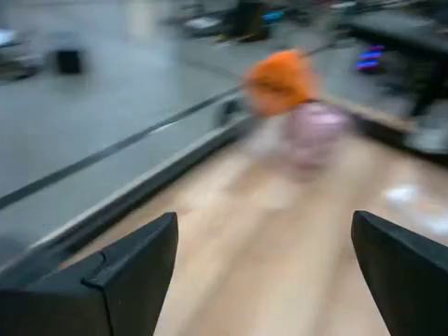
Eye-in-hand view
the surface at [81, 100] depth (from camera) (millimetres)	2391
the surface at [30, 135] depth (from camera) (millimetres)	1948
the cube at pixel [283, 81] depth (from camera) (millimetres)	440
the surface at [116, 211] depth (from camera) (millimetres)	343
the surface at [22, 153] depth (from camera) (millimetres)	1795
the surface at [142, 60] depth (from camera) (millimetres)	3246
